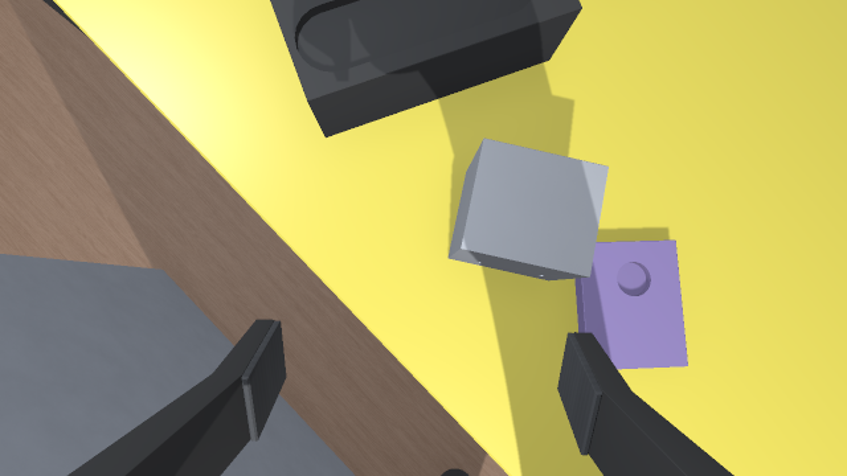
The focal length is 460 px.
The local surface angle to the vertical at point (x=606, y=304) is 90 degrees.
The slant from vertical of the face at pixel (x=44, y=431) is 0 degrees.
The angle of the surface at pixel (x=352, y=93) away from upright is 1 degree.
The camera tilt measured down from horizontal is 83 degrees.
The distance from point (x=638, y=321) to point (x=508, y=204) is 16.4 centimetres.
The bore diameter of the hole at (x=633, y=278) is 2.9 centimetres.
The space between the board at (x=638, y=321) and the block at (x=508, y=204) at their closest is 1.5 centimetres.
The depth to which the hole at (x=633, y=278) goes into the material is 0.7 centimetres.
